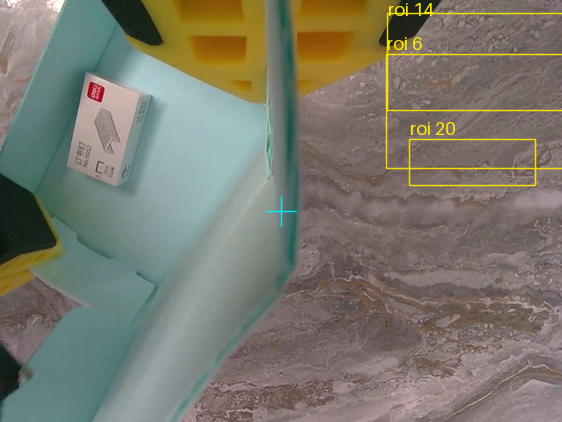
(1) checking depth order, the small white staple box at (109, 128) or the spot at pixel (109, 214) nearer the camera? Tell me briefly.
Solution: The small white staple box at (109, 128) sits closer.
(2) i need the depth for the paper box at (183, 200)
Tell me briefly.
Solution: Close to 8.2 in.
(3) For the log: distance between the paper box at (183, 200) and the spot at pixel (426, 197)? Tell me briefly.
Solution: 5.8 in or so.
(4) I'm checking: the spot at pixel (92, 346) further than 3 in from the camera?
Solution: Yes
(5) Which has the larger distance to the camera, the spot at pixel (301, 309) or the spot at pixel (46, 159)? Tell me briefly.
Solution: The spot at pixel (301, 309) sits farther back.
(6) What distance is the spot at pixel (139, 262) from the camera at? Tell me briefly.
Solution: I'd estimate 8.8 in.
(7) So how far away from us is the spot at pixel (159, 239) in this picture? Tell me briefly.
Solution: It's roughly 8.6 in from the lens.
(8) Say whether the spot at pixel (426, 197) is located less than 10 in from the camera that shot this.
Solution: Yes
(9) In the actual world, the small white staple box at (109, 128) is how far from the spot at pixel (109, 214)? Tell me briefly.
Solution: I'd say 2.2 in.
